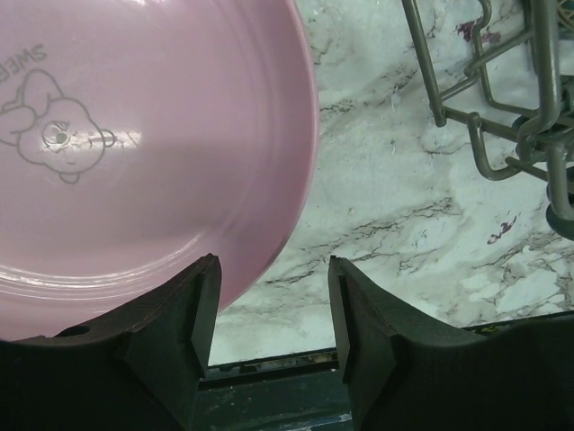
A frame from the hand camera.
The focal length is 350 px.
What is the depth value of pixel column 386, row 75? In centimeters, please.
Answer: around 17.2 centimeters
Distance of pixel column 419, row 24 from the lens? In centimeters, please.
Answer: around 15.7 centimeters
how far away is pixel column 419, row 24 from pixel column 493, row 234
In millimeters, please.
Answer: around 154 millimeters
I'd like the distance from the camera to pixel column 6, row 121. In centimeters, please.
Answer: around 13.3 centimeters
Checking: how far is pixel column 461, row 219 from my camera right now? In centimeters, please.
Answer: around 22.7 centimeters
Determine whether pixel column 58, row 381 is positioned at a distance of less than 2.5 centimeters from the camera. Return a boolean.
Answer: false
